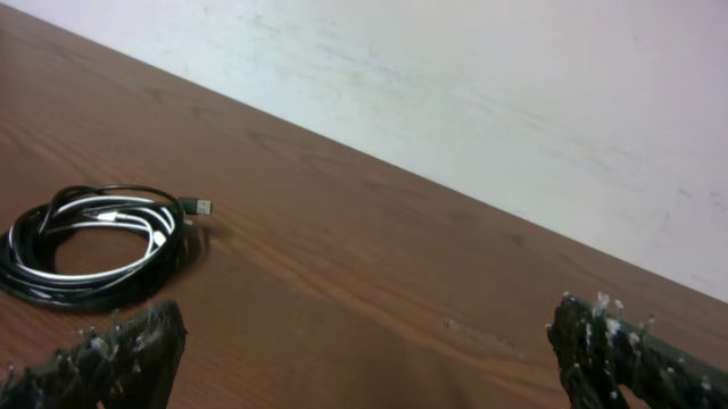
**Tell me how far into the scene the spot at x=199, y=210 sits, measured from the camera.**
Depth: 33.8 cm.

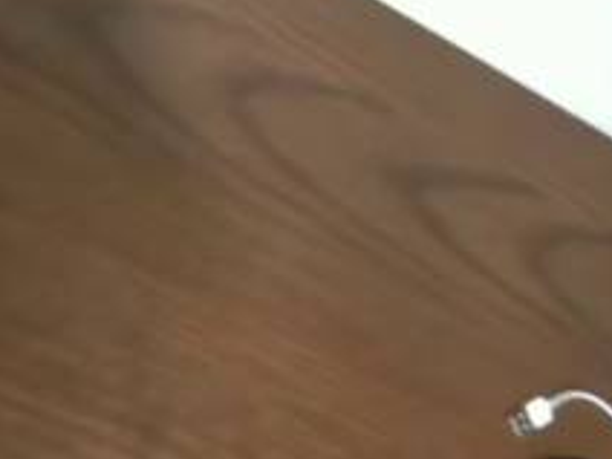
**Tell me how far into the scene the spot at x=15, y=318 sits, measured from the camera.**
Depth: 38.9 cm.

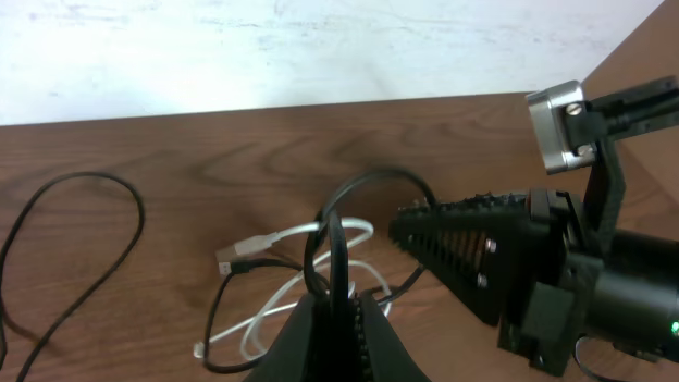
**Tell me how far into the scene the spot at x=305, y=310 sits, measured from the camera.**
Depth: 8.2 cm.

